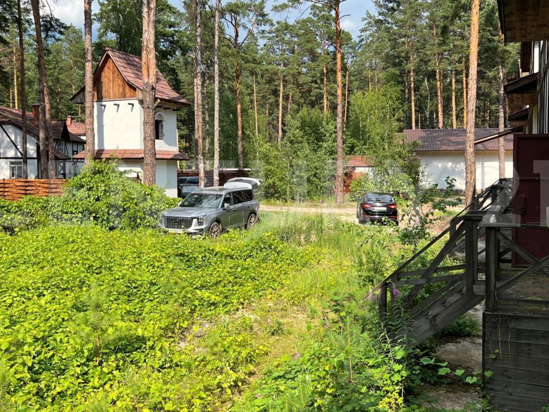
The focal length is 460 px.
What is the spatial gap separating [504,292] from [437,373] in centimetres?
150

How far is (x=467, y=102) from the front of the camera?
21.5 meters

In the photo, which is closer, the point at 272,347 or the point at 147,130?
the point at 272,347

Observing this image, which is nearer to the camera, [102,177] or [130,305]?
[130,305]

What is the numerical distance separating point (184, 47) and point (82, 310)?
35.7 metres

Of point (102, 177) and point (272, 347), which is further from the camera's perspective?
point (102, 177)

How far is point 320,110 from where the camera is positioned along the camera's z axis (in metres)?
52.9

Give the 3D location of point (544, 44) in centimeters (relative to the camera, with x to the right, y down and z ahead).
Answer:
(582, -349, 968)

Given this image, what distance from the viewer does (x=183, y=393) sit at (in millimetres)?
5546

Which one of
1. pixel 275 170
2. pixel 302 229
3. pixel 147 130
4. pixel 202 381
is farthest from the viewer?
pixel 275 170

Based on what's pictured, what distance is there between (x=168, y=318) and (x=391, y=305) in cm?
359

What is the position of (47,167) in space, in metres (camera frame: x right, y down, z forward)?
(-15.26, -2.60, 30.41)

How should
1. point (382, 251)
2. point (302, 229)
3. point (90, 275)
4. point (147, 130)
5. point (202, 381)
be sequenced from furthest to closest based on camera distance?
point (147, 130), point (302, 229), point (382, 251), point (90, 275), point (202, 381)

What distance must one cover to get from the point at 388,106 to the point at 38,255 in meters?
26.6

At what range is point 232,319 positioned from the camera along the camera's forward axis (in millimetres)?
8359

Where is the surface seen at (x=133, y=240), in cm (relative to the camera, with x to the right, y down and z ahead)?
(-398, 96, 1298)

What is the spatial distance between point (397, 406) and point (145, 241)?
29.8 ft

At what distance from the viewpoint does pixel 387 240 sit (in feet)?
42.4

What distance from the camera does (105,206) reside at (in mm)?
16111

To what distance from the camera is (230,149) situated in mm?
50079

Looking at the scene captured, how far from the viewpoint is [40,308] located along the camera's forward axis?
746 cm

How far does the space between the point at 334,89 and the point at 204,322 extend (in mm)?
39112

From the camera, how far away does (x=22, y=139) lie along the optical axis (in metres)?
31.9
